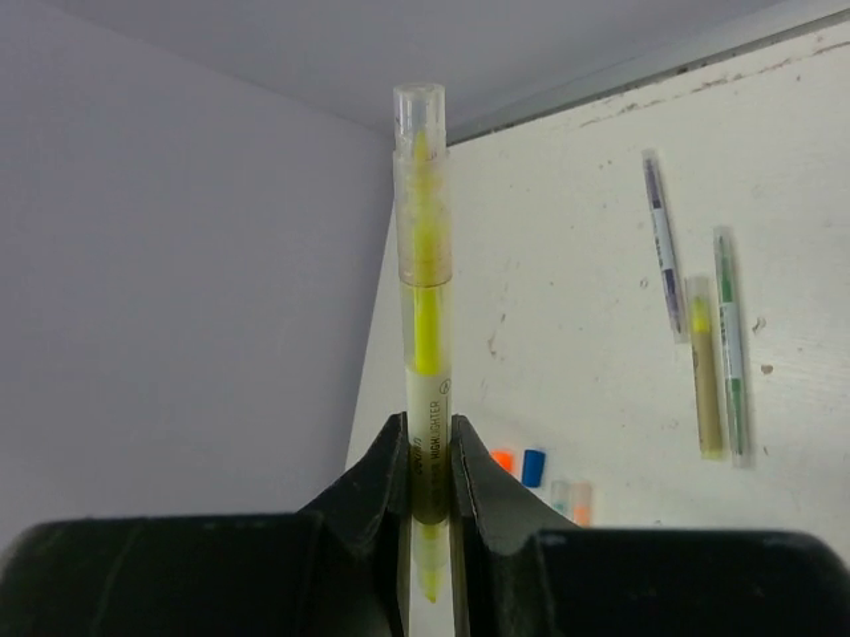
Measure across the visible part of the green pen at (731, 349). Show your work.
Physical size ~ 15.4 cm
Endpoints: (723, 227), (740, 465)
Size in pixels = sqrt((740 - 723)**2 + (465 - 227)**2) = 239 px
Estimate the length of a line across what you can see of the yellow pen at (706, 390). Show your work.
Physical size ~ 12.0 cm
Endpoints: (697, 276), (712, 458)
Size in pixels = sqrt((712 - 697)**2 + (458 - 276)**2) = 183 px
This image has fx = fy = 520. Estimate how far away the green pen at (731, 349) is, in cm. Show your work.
Depth = focal length * physical size / size in pixels = 520 * 15.4 / 239 = 33.5 cm
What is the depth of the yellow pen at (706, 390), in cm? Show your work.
Depth = focal length * physical size / size in pixels = 520 * 12.0 / 183 = 34.1 cm
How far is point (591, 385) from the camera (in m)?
0.419
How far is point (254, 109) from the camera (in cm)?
70.4
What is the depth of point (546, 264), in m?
0.486
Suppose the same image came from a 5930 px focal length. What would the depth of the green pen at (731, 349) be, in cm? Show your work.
Depth = focal length * physical size / size in pixels = 5930 * 15.4 / 239 = 382.1 cm
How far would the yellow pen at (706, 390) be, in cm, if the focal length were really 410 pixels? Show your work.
Depth = focal length * physical size / size in pixels = 410 * 12.0 / 183 = 26.9 cm
